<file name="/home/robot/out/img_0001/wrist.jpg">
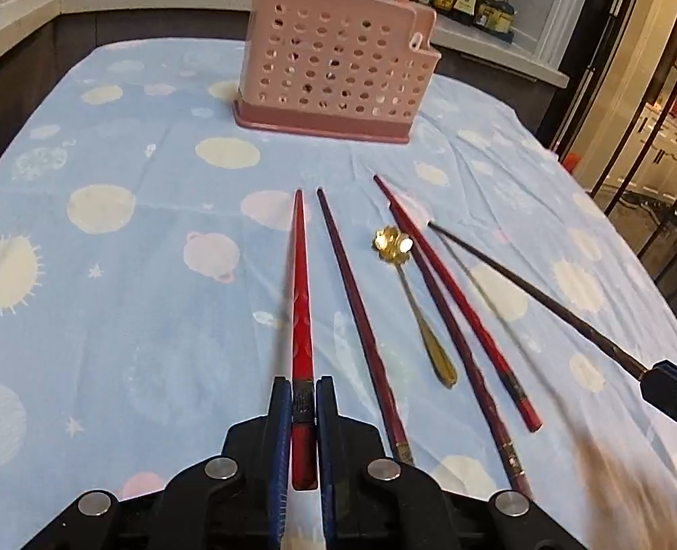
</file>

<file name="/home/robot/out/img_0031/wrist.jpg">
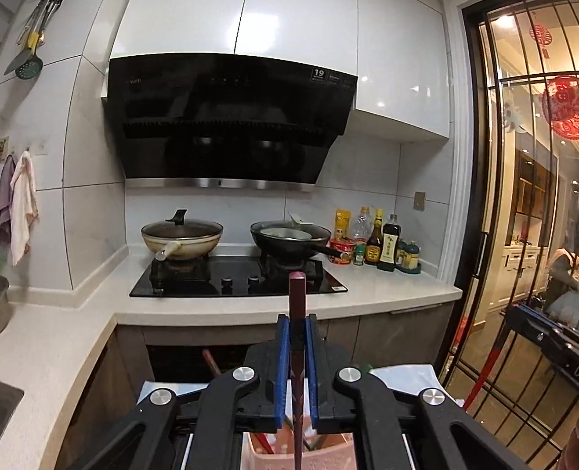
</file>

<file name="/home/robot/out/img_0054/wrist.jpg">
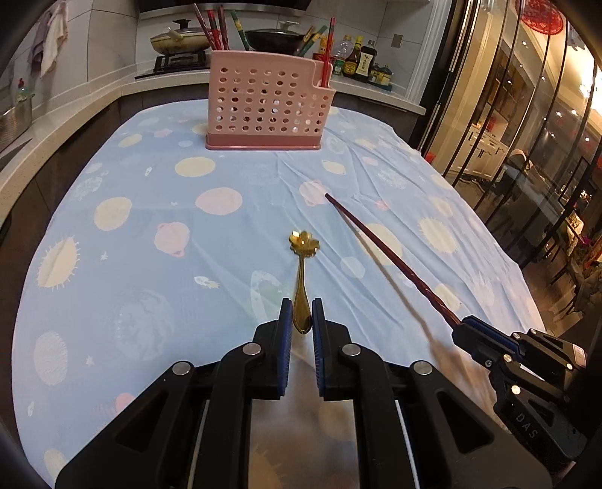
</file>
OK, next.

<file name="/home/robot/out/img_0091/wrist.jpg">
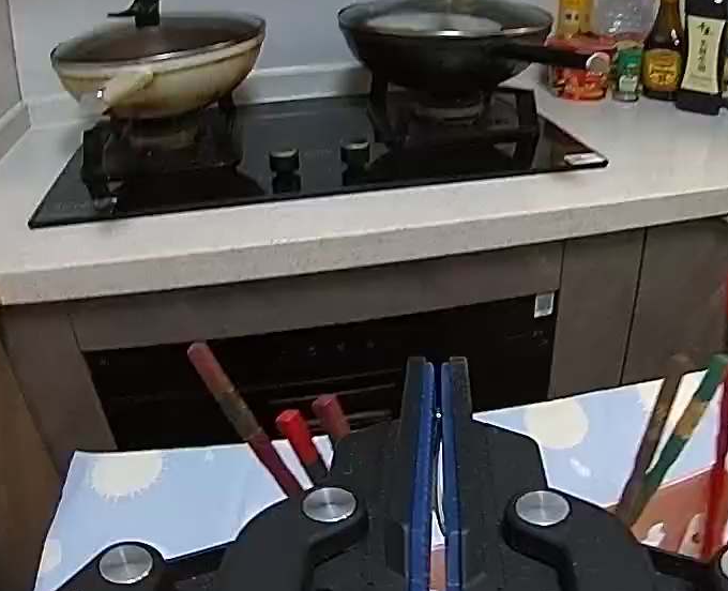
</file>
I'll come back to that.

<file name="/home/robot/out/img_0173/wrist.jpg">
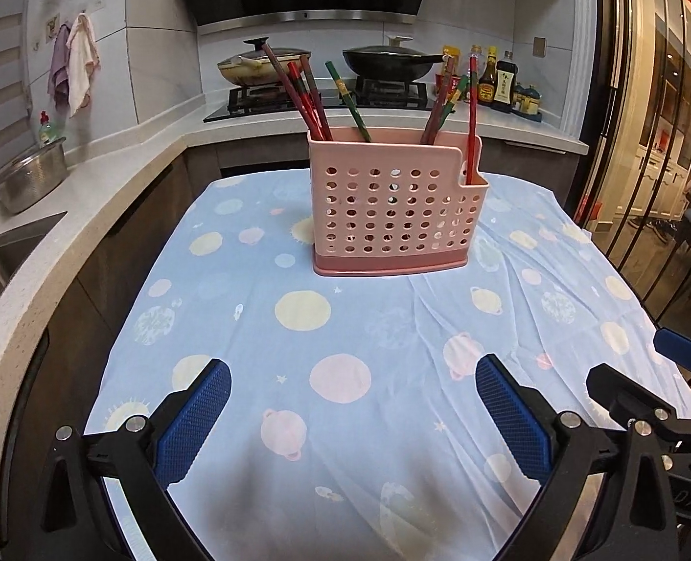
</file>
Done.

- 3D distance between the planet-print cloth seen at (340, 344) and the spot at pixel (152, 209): 21 inches.
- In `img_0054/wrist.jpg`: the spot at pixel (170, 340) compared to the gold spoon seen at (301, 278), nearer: The spot at pixel (170, 340).
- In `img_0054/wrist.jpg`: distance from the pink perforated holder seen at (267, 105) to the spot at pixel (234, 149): 3 inches.
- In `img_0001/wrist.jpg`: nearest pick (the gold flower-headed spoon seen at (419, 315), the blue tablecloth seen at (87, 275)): The blue tablecloth.
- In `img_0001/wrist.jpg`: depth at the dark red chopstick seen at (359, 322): 9 inches.
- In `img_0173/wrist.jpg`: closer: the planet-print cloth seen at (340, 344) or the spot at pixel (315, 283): The planet-print cloth seen at (340, 344).
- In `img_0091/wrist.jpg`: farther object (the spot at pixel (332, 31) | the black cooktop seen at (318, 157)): The spot at pixel (332, 31).
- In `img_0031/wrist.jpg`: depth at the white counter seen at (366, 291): 38 inches.
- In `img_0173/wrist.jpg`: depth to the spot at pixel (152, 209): 21 inches.
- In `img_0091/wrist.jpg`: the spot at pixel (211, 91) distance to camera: 33 inches.
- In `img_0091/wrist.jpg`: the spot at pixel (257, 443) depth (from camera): 9 inches.
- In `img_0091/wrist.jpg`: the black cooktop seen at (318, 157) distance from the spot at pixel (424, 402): 31 inches.
